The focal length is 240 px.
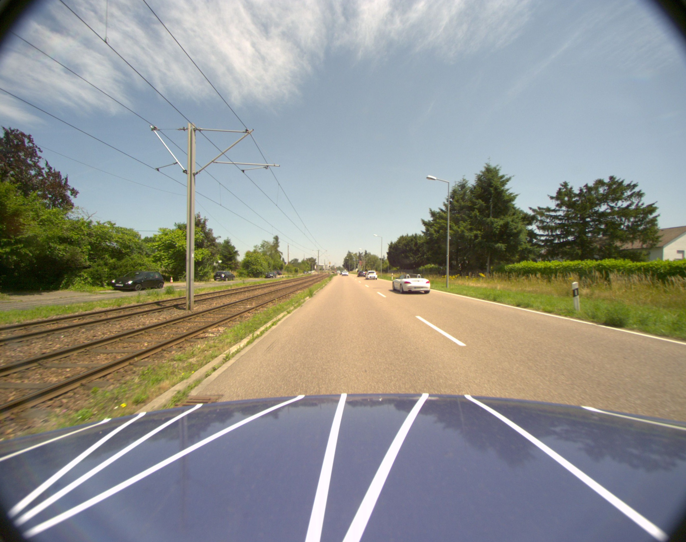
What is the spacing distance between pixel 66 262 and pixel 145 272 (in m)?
4.28

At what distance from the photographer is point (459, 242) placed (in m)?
31.5

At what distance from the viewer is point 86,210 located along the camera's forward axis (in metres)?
18.5

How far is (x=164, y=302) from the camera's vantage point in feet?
38.3

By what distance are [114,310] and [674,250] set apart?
208ft

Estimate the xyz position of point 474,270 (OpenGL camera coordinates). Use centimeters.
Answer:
(1783, 40, -3290)

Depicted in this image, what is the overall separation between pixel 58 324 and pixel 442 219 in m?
35.4

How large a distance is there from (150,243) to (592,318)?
36.0m

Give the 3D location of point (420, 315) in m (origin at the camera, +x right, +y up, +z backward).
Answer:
(2.64, -1.43, -8.32)

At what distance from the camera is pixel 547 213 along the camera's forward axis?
3634 centimetres

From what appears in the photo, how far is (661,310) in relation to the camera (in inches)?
319

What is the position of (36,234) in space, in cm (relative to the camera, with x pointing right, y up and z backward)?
(-1633, 208, -1278)

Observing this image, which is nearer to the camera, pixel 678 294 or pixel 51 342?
pixel 51 342

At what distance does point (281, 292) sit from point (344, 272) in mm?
52012

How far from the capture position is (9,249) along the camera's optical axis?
12.3 m

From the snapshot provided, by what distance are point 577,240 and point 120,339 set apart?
50.6 meters

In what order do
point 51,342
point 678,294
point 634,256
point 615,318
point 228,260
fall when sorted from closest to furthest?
point 51,342
point 615,318
point 678,294
point 634,256
point 228,260

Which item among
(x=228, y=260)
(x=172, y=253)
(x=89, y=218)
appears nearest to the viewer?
(x=89, y=218)

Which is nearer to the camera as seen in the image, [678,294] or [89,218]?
[678,294]

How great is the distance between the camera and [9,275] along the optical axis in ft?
56.6

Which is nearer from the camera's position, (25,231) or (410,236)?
(25,231)

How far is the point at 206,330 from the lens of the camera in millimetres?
7253

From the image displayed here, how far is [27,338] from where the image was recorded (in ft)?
20.3
